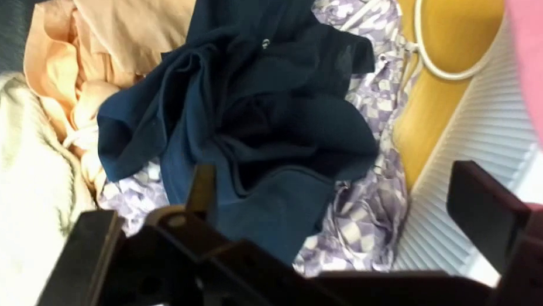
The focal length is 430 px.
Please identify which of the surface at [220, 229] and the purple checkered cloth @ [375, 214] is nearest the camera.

the surface at [220, 229]

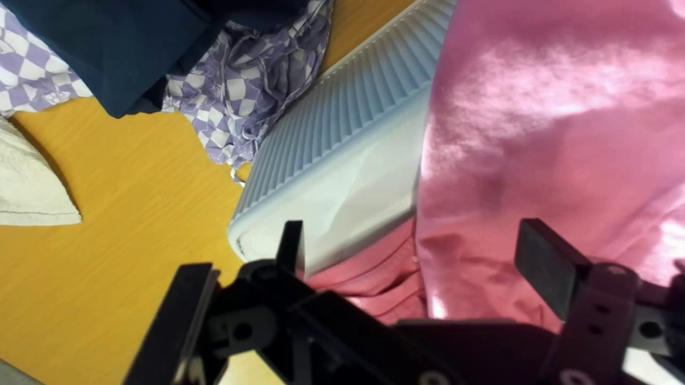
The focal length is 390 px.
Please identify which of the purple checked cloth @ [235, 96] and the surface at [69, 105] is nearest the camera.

the purple checked cloth @ [235, 96]

